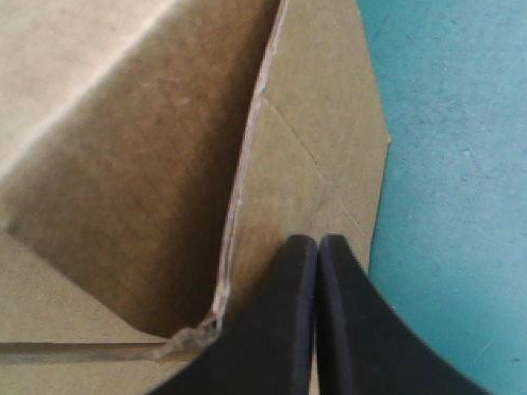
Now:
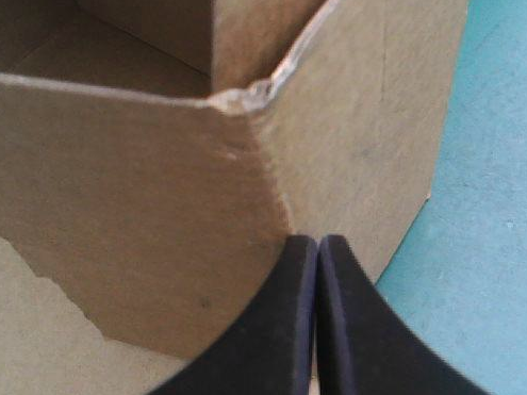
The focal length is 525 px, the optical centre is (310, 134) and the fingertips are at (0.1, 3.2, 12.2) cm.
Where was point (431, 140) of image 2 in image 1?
[373, 115]
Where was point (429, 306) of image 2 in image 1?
[403, 244]
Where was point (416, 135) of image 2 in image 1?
[358, 130]
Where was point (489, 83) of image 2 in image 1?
[431, 7]
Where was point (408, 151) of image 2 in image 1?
[356, 147]
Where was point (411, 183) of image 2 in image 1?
[369, 159]
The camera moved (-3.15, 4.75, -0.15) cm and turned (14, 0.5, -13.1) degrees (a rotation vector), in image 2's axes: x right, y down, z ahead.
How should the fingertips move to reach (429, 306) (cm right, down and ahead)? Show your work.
Match in image 1: (403, 244)
Lens distortion: small
Corrected for the turn = (403, 244) rotated by (-14, -0.5, 13.1) degrees = (361, 407)
Shift in y = 407 − 306 = 101 px
Pixels from centre = 407 − 134 = 273 px
Depth = (focal length × move down − pixels from centre × move ahead) ÷ shift = (525 × 4.75 − 273 × (-0.15)) ÷ 101 = (2493.75 − (-40.95)) ÷ 101 = 2534.7 ÷ 101 = 25.1 cm
Right of the camera = (x − centre x) × depth ÷ focal length = (429 − 310) × 25.1 ÷ 525 = 5.7 cm
Down from the camera = (y − centre y) × depth ÷ focal length = (306 − 134) × 25.1 ÷ 525 = 8.2 cm
Offset = (right, down, depth) − fingertips = (5.7, 8.2, 25.1) − (0.1, 3.2, 12.2) = (5.6, 5.0, 12.9) cm
Between the fingers? no
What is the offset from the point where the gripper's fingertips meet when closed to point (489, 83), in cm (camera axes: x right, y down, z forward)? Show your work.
Match in image 1: (431, 7)
Lens distortion: small
Corrected for the turn = (431, 7) rotated by (-14, -0.5, 13.1) degrees = (434, 166)
Shift in y = 166 − 83 = 83 px
Pixels from centre = 166 − 134 = 32 px
Depth = (focal length × move down − pixels from centre × move ahead) ÷ shift = (525 × 4.75 − 32 × (-0.15)) ÷ 83 = (2493.75 − (-4.8)) ÷ 83 = 2498.55 ÷ 83 = 30.1 cm
Right of the camera = (x − centre x) × depth ÷ focal length = (489 − 310) × 30.1 ÷ 525 = 10.3 cm
Down from the camera = (y − centre y) × depth ÷ focal length = (83 − 134) × 30.1 ÷ 525 = -2.9 cm
Offset = (right, down, depth) − fingertips = (10.3, -2.9, 30.1) − (0.1, 3.2, 12.2) = (10.2, -6.1, 17.9) cm
Between the fingers? no
